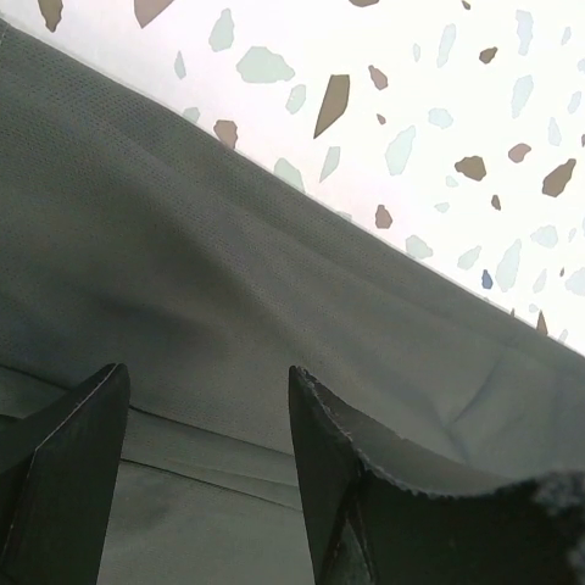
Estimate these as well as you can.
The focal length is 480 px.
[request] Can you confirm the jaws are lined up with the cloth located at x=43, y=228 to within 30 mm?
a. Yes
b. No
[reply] b. No
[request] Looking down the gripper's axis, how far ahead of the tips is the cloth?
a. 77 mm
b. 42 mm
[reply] b. 42 mm
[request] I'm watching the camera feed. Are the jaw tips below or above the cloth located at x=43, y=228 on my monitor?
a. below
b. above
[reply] a. below
